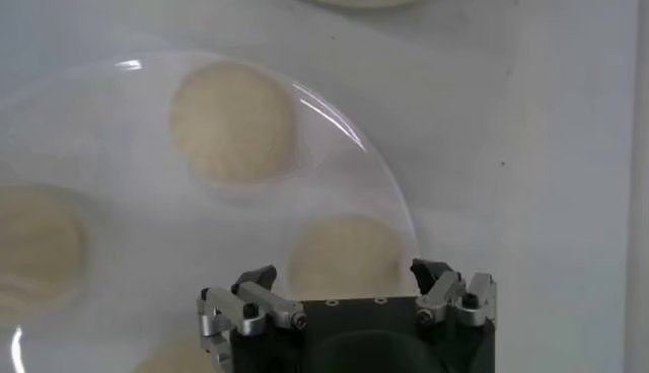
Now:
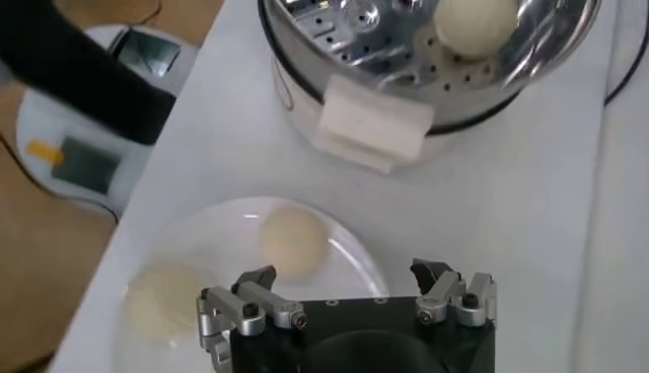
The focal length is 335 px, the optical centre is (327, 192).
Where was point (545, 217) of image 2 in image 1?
[586, 84]
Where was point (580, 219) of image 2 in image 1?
[625, 86]
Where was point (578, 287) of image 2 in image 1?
[629, 172]
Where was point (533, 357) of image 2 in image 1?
[588, 266]
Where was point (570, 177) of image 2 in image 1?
[611, 32]
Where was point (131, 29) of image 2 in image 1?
out of view
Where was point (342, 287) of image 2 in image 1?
[330, 200]
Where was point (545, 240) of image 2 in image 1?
[588, 115]
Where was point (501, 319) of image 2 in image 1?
[547, 223]
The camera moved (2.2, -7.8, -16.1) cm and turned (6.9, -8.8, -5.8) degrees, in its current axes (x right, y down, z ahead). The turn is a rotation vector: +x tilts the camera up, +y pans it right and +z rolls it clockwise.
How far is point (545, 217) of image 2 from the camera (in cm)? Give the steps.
In image 1: (586, 84)
Lens distortion: small
With the camera's turn undone = (586, 84) rotated by (-6.9, 8.8, 5.8) degrees = (680, 147)
Shift in x = 680 - 545 = 135 px
Pixels from centre = 680 - 327 = 353 px
Depth = (focal length * move right - pixels from centre * move ahead) / shift = (335 * 2.2 - 353 * (-16.1)) / 135 = (737 - (-5683.3)) / 135 = 6420.3 / 135 = 47.6 cm
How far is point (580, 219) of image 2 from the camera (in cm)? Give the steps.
In image 1: (625, 86)
Lens distortion: small
With the camera's turn undone = (625, 86) rotated by (-6.9, 8.8, 5.8) degrees = (731, 152)
Shift in x = 731 - 580 = 151 px
Pixels from centre = 731 - 327 = 404 px
Depth = (focal length * move right - pixels from centre * move ahead) / shift = (335 * 2.2 - 404 * (-16.1)) / 151 = (737 - (-6504.4)) / 151 = 7241.4 / 151 = 48.0 cm
